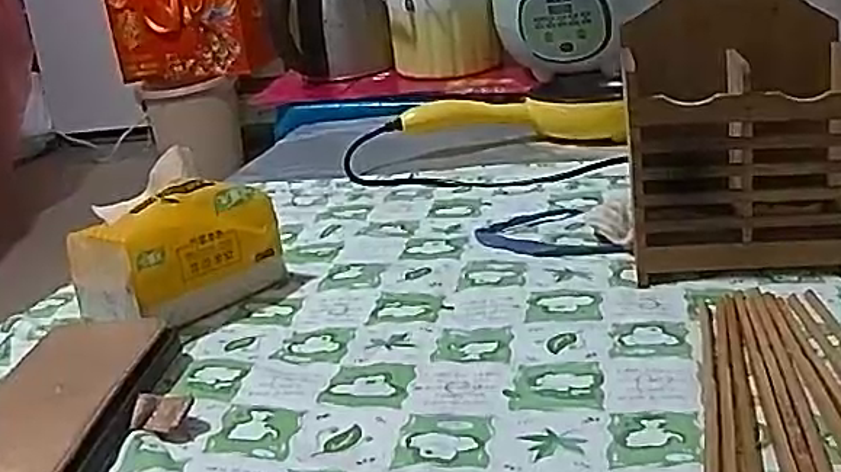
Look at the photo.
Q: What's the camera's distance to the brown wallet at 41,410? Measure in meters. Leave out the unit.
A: 0.412
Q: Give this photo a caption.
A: Various household items sit on a table covered with a green and white patterned cloth.
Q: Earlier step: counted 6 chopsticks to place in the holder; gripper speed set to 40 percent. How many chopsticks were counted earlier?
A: 6 chopsticks were counted earlier.
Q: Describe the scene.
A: A table with a green and white patterned cloth holds a yellow pack of tissues, a brown wallet-like item, a slatted wooden holder and a bunch of wooden chopsticks. A yellow-handled item with a black cord lies further back. Behind it are kitchen containers and a bright red-orange bag or box.
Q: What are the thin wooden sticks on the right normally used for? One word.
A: Eating
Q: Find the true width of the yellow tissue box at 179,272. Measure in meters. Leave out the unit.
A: 0.086
